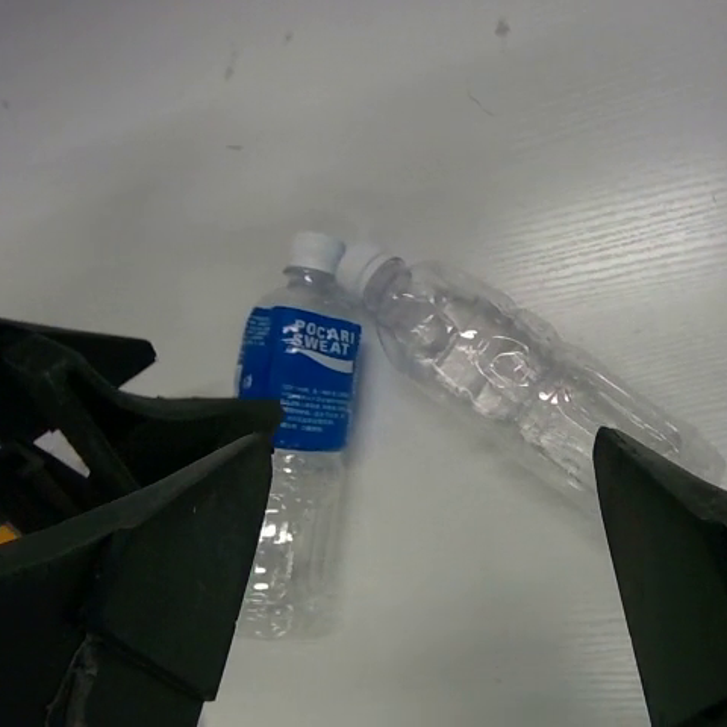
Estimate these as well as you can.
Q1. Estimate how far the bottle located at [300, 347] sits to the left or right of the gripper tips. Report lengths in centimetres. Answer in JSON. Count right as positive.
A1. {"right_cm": -7.0}

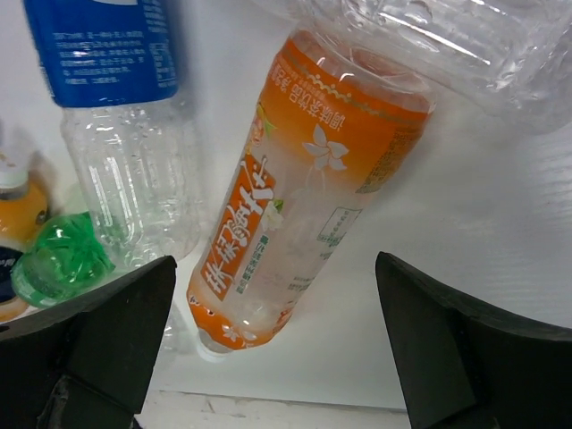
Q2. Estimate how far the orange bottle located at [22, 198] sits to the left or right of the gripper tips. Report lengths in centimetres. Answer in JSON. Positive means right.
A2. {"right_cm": -21.5}

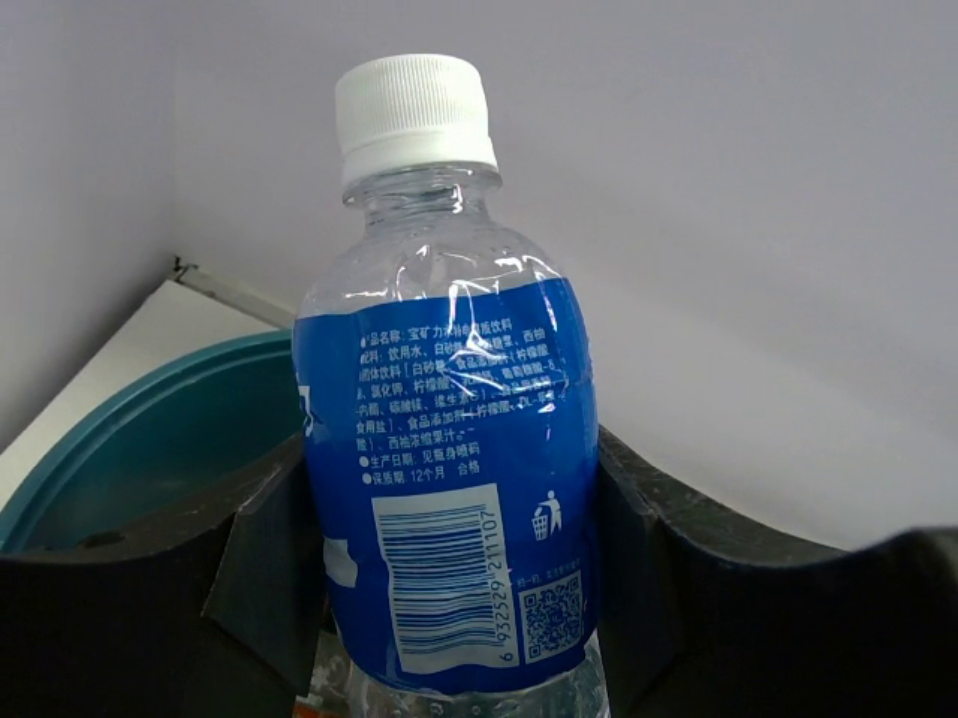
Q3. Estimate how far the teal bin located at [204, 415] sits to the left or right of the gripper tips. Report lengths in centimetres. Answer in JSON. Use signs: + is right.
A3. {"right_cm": -12.0}

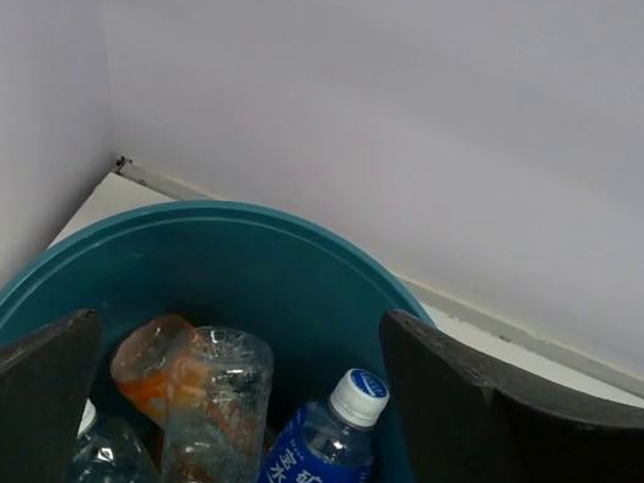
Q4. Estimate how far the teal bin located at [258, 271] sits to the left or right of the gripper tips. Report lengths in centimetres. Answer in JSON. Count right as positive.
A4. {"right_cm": 0.7}

